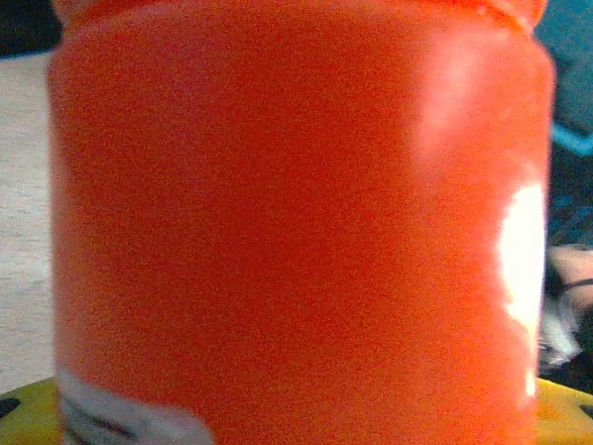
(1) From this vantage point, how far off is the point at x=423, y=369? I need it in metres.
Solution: 0.052 metres
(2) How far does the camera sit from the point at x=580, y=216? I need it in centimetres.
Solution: 61.6 centimetres
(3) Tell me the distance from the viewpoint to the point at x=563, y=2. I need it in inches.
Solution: 17.8 inches
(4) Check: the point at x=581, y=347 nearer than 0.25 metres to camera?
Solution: nope
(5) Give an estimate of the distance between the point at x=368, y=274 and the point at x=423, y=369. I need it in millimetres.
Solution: 15 millimetres
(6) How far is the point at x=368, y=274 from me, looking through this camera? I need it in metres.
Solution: 0.049 metres
